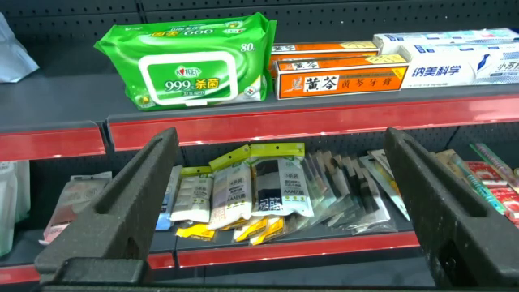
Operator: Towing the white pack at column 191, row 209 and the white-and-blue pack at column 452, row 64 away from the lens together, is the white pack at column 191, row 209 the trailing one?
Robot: no
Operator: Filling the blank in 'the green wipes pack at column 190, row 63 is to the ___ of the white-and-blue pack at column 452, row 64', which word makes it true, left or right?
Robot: left
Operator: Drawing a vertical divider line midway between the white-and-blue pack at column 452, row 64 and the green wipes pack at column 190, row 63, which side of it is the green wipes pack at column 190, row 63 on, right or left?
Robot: left
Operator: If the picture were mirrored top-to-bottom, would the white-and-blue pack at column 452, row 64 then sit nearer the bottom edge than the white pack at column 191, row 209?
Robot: yes
